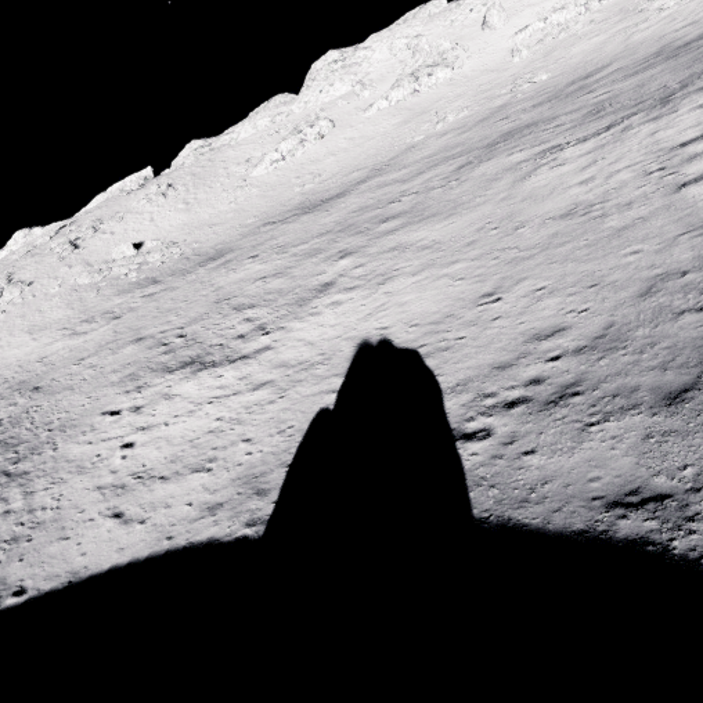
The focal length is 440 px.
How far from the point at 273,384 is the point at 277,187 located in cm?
3836

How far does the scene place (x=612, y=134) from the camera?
2053cm

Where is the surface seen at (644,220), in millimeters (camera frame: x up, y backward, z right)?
(4060, -13918, 9084)

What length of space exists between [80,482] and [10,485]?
4067 millimetres

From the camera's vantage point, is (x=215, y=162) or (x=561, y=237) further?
(x=215, y=162)

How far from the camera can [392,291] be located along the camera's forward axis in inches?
763

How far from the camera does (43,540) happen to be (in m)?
14.2

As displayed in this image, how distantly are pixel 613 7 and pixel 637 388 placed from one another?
56077 mm

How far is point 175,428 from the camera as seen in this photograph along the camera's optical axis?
1736 centimetres

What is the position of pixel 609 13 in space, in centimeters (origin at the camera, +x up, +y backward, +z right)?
(3462, -4609, 2639)

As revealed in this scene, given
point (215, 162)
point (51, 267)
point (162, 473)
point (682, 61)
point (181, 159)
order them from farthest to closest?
point (181, 159), point (215, 162), point (51, 267), point (682, 61), point (162, 473)

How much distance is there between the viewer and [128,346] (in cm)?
2659

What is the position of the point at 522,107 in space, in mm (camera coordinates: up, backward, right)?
(20699, -37980, 14474)

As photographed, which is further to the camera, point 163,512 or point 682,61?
point 682,61

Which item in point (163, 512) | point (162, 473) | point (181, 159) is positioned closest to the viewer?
point (163, 512)

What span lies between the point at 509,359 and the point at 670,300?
151 inches

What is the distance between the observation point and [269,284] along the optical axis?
26.4 metres

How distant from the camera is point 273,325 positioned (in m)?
21.7

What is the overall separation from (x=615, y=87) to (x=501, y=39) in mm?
32654

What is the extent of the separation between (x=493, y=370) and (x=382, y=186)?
86.5 ft

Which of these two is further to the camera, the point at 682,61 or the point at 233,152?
the point at 233,152

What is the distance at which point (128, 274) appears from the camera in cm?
4214

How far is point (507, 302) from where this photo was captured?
14.4m
